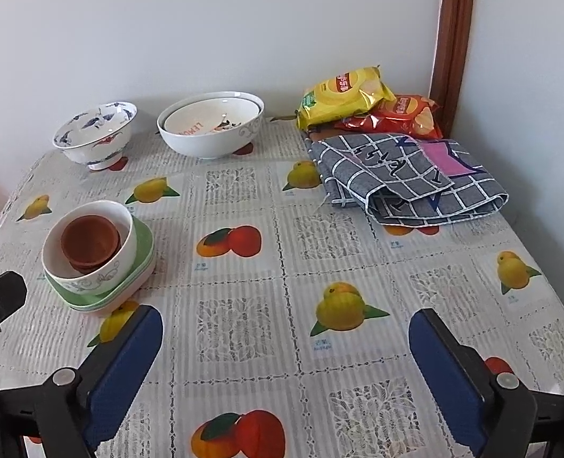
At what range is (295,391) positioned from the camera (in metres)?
0.28

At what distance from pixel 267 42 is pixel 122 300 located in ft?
1.80

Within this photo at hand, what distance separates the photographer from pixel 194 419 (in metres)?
0.26

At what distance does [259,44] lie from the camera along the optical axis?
0.59 meters

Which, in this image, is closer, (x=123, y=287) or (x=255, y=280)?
(x=123, y=287)

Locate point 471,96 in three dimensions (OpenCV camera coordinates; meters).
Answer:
(0.426, -0.297, 0.605)

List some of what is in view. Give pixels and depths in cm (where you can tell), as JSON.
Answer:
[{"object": "fruit-print tablecloth", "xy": [279, 263], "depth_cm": 39.1}, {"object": "folded grey checked cloth", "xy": [408, 176], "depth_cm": 46.5}, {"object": "white bowl", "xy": [120, 255], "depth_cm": 31.5}, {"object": "blue-patterned bowl", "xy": [96, 138]}]

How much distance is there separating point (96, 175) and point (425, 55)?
2.488ft

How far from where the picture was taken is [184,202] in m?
0.48

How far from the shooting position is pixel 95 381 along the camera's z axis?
71 millimetres

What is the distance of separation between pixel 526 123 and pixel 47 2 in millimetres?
987

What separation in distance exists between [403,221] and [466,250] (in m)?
0.10

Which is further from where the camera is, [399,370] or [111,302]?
[111,302]

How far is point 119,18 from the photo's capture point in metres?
0.50

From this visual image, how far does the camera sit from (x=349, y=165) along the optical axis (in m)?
0.43

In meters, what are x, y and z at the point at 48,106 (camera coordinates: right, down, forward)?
(-0.539, -0.278, 0.577)

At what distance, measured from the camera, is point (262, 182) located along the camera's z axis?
50.7 centimetres

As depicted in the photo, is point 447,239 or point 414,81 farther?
point 414,81
